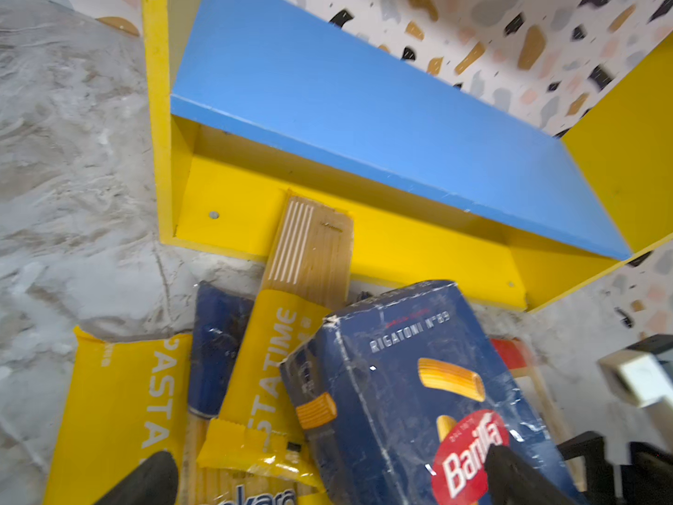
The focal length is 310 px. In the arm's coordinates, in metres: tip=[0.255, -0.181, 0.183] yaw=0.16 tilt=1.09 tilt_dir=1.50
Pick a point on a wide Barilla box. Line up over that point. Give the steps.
Wide Barilla box: pixel (405, 395)
Where the gripper would land: (240, 495)
Gap right in the image ≈ 0.070 m
Gap up in the image ≈ 0.042 m
Image right, in the arm's axes = (cos(yaw), sin(yaw)) = (cos(0.16), sin(0.16)) = (0.987, 0.159)
Image up, in the arm's axes = (-sin(yaw), cos(yaw)) = (-0.159, 0.987)
Move = gap right · image right + gap up · image up = 0.070 · (0.987, 0.159) + 0.042 · (-0.159, 0.987) = (0.062, 0.053) m
Target = tip + move = (0.255, -0.181) + (0.062, 0.053) = (0.317, -0.128) m
Distance to move = √(0.062² + 0.053²) = 0.082 m
Lined up to begin with (within 0.02 m)? 0.082 ≥ 0.02, so no
